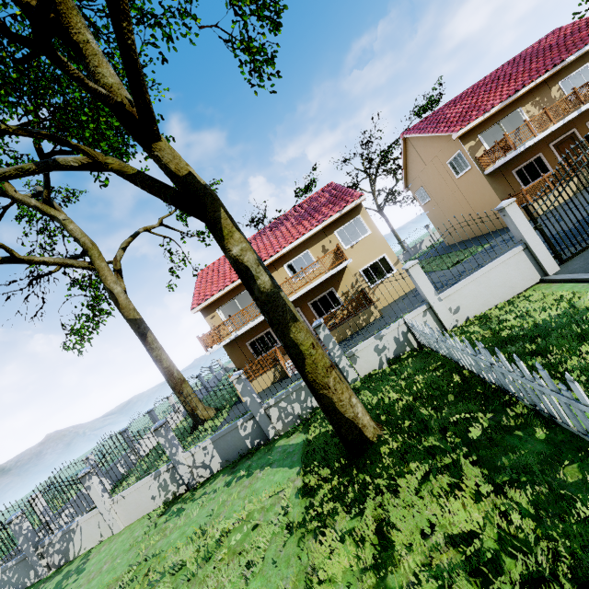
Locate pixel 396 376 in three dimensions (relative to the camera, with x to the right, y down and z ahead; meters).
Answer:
(2.62, 2.12, 7.60)

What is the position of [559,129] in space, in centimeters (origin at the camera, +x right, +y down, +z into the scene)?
(1621, -1012, 1805)

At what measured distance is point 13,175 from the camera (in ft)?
21.3

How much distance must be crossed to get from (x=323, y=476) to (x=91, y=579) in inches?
293

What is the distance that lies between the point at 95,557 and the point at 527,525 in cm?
1194

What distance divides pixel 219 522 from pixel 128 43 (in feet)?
31.9

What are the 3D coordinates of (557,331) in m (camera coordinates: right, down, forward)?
(5.33, 0.76, 5.98)

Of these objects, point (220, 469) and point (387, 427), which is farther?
point (220, 469)

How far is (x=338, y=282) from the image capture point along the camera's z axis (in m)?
19.4

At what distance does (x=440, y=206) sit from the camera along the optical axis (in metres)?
25.2

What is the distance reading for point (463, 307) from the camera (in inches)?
356

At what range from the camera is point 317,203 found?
21.7 m

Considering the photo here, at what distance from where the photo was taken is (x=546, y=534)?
2854 millimetres

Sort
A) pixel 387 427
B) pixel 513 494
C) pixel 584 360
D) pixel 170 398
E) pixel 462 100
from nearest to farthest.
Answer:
pixel 513 494 < pixel 584 360 < pixel 387 427 < pixel 462 100 < pixel 170 398

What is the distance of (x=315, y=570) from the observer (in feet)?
13.2

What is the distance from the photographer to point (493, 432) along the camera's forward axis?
14.0ft

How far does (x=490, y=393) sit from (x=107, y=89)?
31.3 ft

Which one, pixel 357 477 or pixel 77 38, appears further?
pixel 77 38

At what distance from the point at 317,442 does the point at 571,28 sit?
31548 mm

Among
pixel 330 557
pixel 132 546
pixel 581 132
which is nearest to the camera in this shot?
pixel 330 557

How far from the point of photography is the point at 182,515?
811 centimetres

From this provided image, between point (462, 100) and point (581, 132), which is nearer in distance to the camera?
point (581, 132)

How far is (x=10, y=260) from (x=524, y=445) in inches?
946
